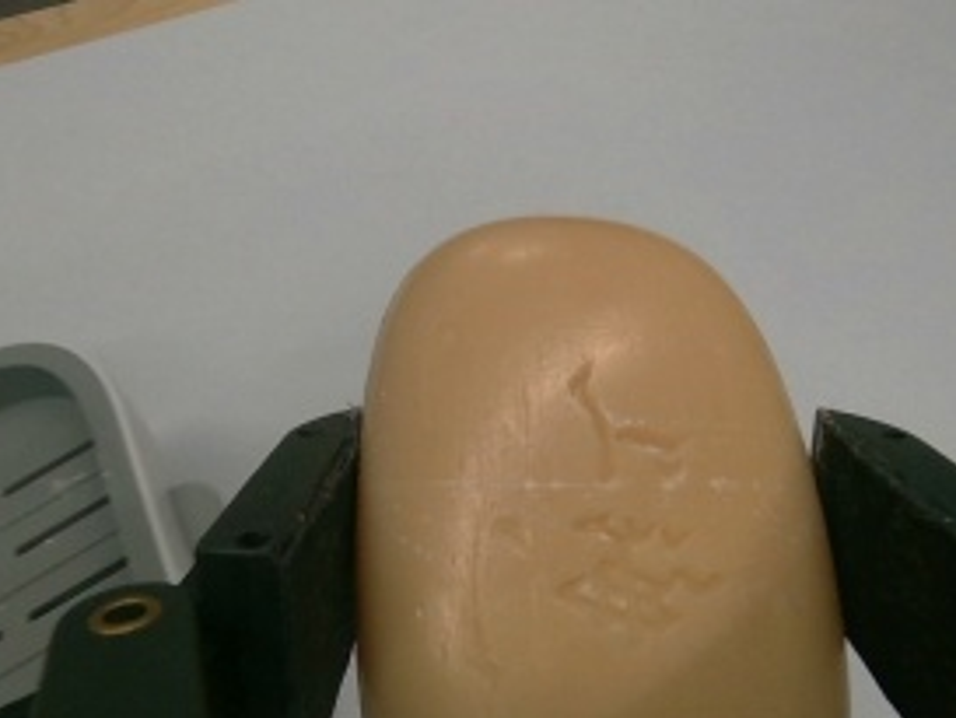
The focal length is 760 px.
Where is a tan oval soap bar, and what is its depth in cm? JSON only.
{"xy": [607, 670], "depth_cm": 7.5}
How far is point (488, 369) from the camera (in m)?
0.09
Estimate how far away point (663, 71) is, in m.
0.34
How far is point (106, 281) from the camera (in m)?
0.26
